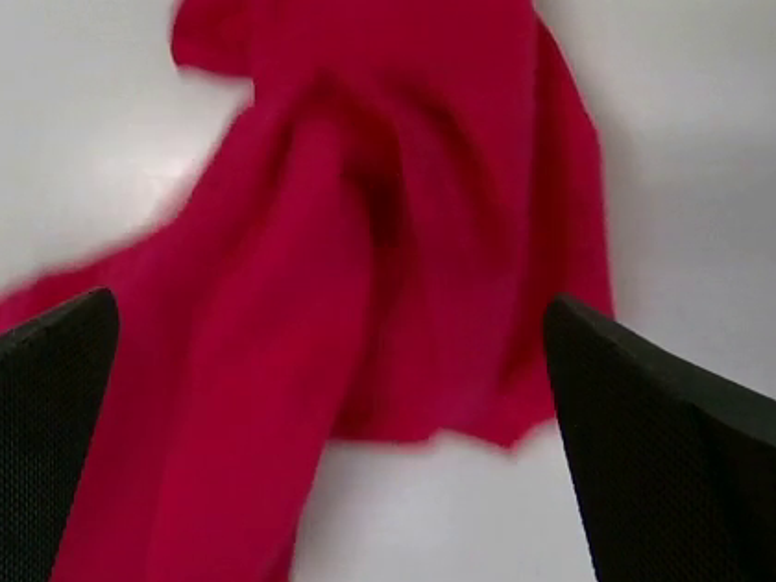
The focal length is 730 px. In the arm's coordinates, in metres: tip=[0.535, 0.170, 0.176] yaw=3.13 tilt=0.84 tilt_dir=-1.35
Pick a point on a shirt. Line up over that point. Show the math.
Shirt: pixel (377, 145)
Going straight down, the gripper lands at: (425, 245)
Gap right in the image ≈ -0.020 m
Gap up in the image ≈ 0.038 m
Image right, in the arm's axes = (cos(yaw), sin(yaw)) = (cos(3.13), sin(3.13)) = (-1.000, 0.012)
Image up, in the arm's axes = (-sin(yaw), cos(yaw)) = (-0.012, -1.000)
Move = gap right × image right + gap up × image up = -0.020 × (-1.000, 0.012) + 0.038 × (-0.012, -1.000) = (0.020, -0.038) m
New position = tip + move = (0.535, 0.170) + (0.020, -0.038) = (0.555, 0.132) m
Distance to move = √(0.020² + (-0.038)²) = 0.043 m
Already lined up (within 0.02 m)? 0.043 ≥ 0.02, so no
